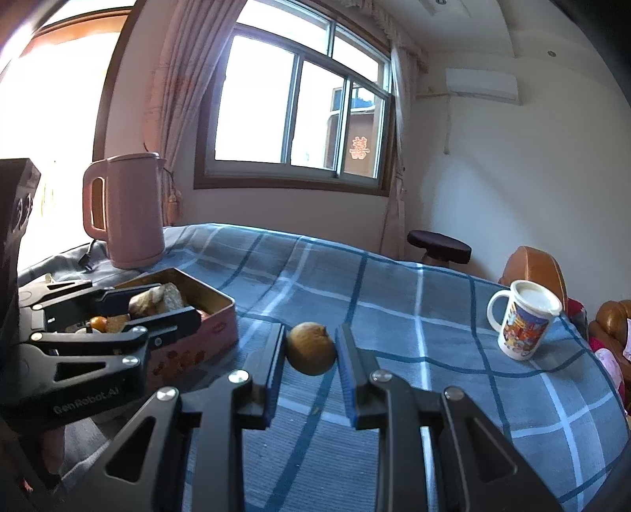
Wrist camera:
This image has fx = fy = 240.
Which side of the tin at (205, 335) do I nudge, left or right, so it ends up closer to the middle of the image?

Left.

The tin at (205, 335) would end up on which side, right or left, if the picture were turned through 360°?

Left.

